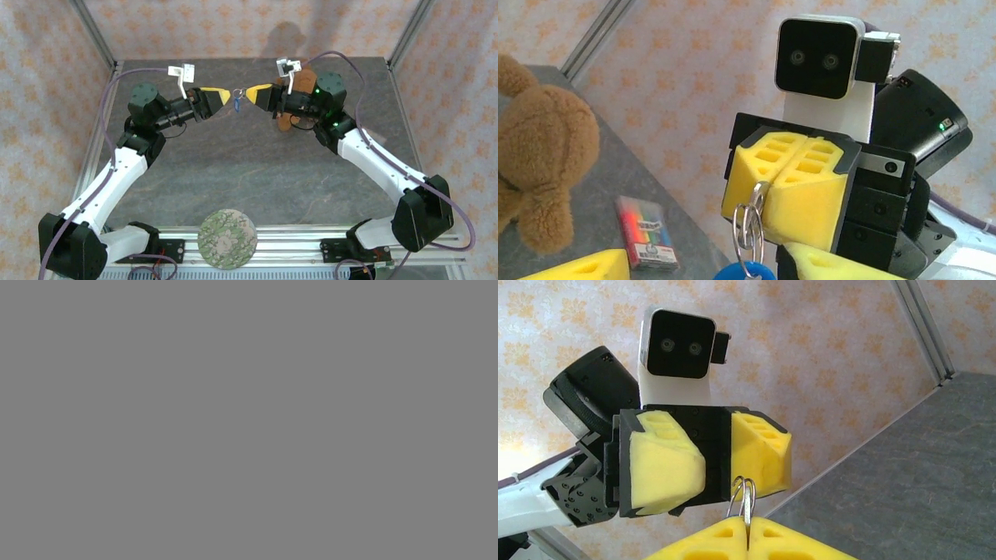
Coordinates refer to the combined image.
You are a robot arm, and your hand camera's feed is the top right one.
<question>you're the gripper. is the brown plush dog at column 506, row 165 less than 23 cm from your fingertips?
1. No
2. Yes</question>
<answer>1.</answer>
